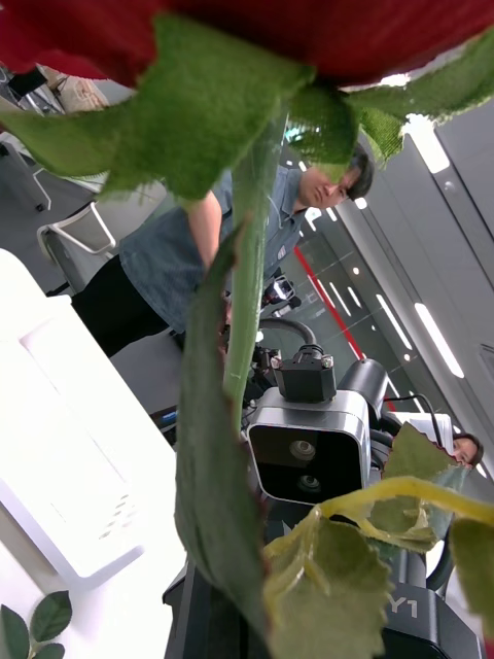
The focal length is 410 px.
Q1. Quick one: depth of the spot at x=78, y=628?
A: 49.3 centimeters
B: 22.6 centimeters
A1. A: 49.3 centimeters

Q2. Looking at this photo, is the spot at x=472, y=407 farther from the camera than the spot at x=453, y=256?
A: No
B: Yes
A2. B: Yes

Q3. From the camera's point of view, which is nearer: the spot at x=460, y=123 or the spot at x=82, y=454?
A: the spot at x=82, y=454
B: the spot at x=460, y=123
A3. A: the spot at x=82, y=454

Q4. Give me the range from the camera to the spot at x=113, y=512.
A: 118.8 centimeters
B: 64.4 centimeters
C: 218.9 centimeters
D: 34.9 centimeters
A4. B: 64.4 centimeters

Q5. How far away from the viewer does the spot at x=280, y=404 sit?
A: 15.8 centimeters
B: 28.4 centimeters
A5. A: 15.8 centimeters

